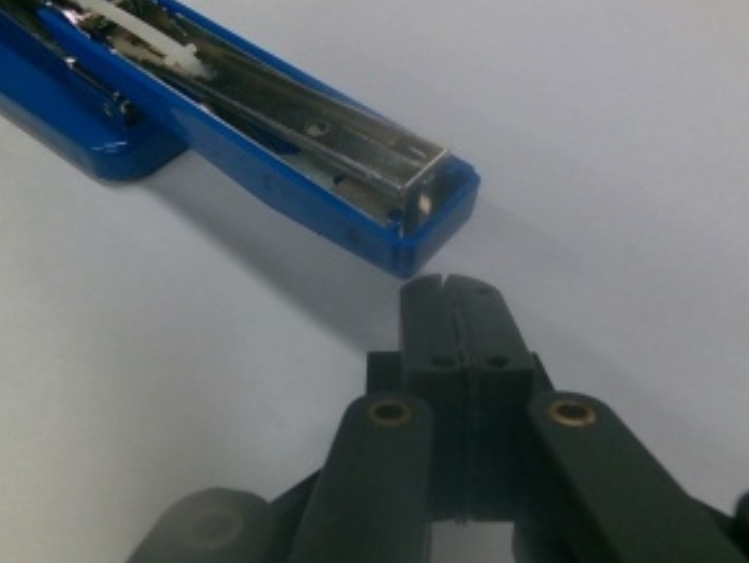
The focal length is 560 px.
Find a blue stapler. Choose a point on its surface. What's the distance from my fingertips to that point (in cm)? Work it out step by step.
Where the fingertips would meet: at (438, 318), depth: about 11.2 cm
Blue stapler: at (122, 76), depth: about 12.8 cm
Forward = object depth - fingertip depth = 12.8 - 11.2 = 1.6 cm
Right of the fingertips: about -7.1 cm
Down from the fingertips: about -5.5 cm
Total distance = sqrt(forward^2 + right^2 + down^2) = sqrt(1.6^2 + (-7.1)^2 + (-5.5)^2) = 9.1 cm
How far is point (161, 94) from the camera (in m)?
0.121
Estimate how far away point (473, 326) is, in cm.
8.7
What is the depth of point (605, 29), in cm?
19.9
